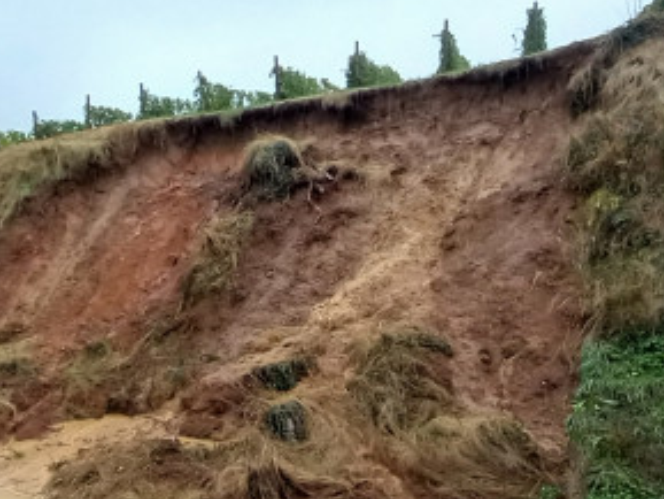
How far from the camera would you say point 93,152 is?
15344mm

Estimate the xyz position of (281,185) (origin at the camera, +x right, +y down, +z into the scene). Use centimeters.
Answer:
(-91, -108, 1272)

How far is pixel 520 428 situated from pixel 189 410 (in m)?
3.81

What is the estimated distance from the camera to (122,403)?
32.9 ft

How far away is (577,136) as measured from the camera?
1064cm

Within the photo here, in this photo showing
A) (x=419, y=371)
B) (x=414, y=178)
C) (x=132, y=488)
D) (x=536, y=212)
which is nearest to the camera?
(x=132, y=488)

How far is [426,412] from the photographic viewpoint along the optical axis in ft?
25.7

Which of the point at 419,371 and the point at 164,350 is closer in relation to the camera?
the point at 419,371

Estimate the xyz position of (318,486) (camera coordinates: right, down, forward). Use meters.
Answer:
(-0.15, 2.16, 6.75)

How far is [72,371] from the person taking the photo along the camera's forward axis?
10.6 meters

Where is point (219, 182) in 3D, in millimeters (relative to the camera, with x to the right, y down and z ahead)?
(-2152, -1239, 13842)

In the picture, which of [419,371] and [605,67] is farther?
[605,67]

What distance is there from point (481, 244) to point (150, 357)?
495 cm

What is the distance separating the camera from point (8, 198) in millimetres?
15446

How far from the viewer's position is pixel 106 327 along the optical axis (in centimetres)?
1196

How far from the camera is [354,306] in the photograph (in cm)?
1018

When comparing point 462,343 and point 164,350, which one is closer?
point 462,343

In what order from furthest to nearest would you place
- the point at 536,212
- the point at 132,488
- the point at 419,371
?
the point at 536,212 → the point at 419,371 → the point at 132,488

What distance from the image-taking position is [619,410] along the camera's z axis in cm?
721

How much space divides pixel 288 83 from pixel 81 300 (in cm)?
1147

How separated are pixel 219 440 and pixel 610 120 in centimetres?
649

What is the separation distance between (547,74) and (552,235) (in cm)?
352

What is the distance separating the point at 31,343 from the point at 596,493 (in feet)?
29.7
